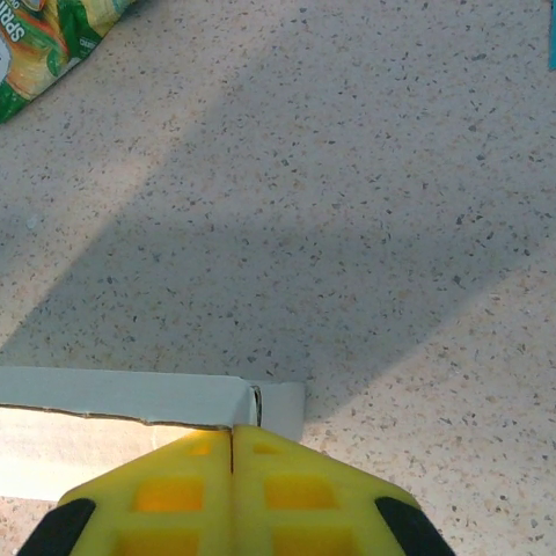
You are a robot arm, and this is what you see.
In a horizontally flipped print of this photo, which half, right or left, should you tell a friend to check for the snack packet seen at (14, 46)?

Right.

If every pixel's y were replaced by height minus y, which side would the snack packet seen at (14, 46) land on, right or left?

Left.

Does the left half of the photo contain more or less of the paper box seen at (5, 431) than the right half?

More.

